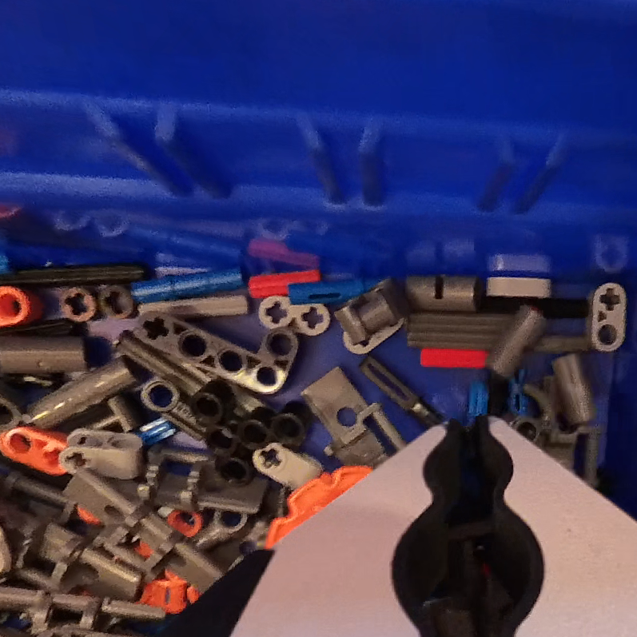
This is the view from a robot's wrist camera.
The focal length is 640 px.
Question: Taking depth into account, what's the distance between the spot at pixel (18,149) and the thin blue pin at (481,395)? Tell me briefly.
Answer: Just about 96 millimetres.

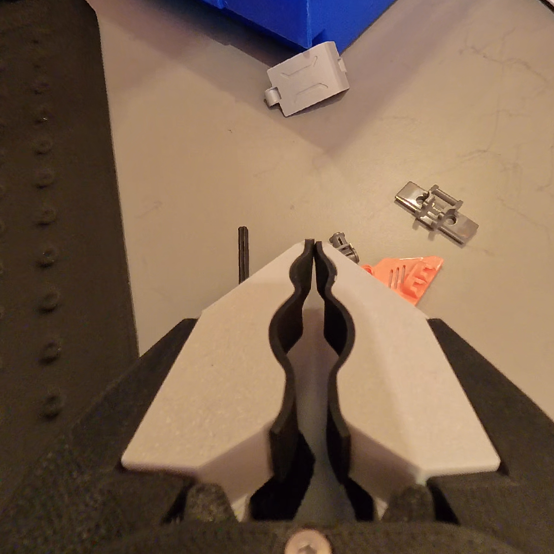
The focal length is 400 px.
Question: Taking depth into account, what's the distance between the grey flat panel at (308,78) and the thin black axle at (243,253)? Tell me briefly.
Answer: Just about 98 millimetres.

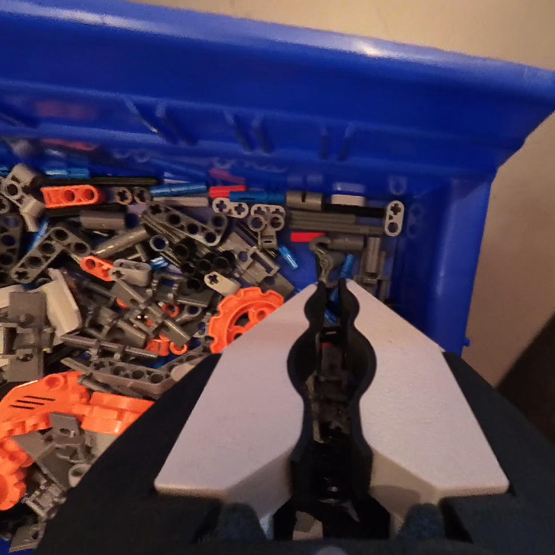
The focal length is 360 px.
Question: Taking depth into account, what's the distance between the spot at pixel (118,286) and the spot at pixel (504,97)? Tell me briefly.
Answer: Just about 152 millimetres.

